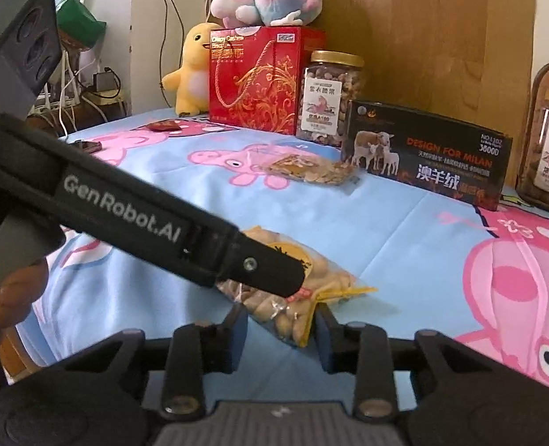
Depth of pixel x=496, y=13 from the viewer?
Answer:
The camera is 371 mm from pixel x=496, y=13.
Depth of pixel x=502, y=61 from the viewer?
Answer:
The camera is 404 mm from pixel x=502, y=61.
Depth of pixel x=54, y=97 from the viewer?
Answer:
The camera is 689 mm from pixel x=54, y=97.
